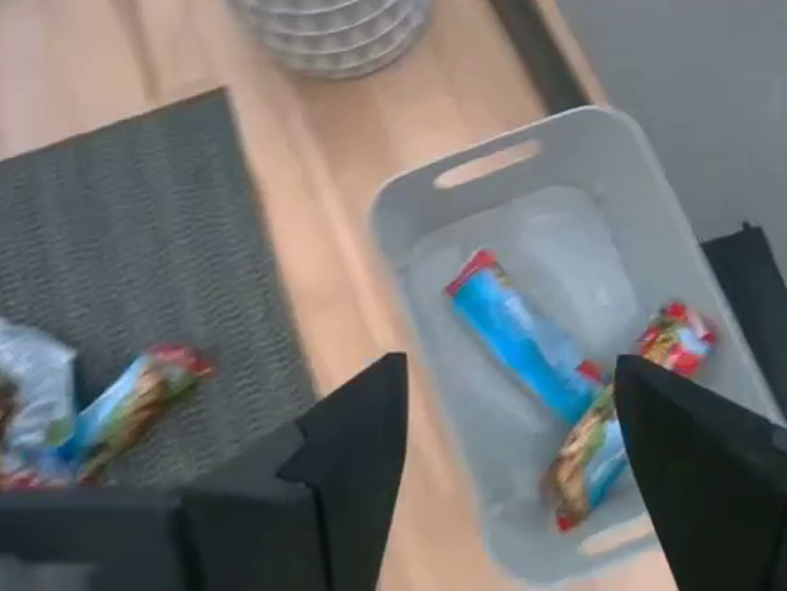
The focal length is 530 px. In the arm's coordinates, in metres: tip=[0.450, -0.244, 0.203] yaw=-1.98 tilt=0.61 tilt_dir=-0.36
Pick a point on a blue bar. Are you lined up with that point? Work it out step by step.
Blue bar: pixel (520, 342)
Where the gripper would land if lowered straight down: (486, 413)
Offset right in the picture: about 0.019 m
Offset up in the picture: about 0.038 m
Picture right, in the arm's axes = (cos(yaw), sin(yaw)) = (cos(-1.98), sin(-1.98)) = (-0.398, -0.917)
Picture up, in the arm's axes = (-sin(yaw), cos(yaw)) = (0.917, -0.398)
Move = offset right * picture right + offset up * picture up = 0.019 * (-0.398, -0.917) + 0.038 * (0.917, -0.398) = (0.027, -0.033) m
New position = tip + move = (0.450, -0.244) + (0.027, -0.033) = (0.477, -0.277) m
Distance to move = sqrt(0.027^2 + (-0.033)^2) = 0.043 m
Lined up (within 0.02 m)? 0.043 >= 0.02, so no
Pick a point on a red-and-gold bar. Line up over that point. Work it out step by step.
Red-and-gold bar: pixel (623, 429)
Where the gripper would land if lowered straight down: (486, 413)
Offset right in the picture: about 0.021 m
Offset up in the picture: about -0.009 m
Picture right, in the arm's axes = (cos(yaw), sin(yaw)) = (cos(-1.98), sin(-1.98)) = (-0.398, -0.917)
Picture up, in the arm's axes = (-sin(yaw), cos(yaw)) = (0.917, -0.398)
Move = offset right * picture right + offset up * picture up = 0.021 * (-0.398, -0.917) + (-0.009) * (0.917, -0.398) = (-0.017, -0.016) m
New position = tip + move = (0.450, -0.244) + (-0.017, -0.016) = (0.433, -0.260) m
Distance to move = sqrt((-0.017)^2 + (-0.016)^2) = 0.023 m
Already lined up (within 0.02 m)? 0.023 >= 0.02, so no
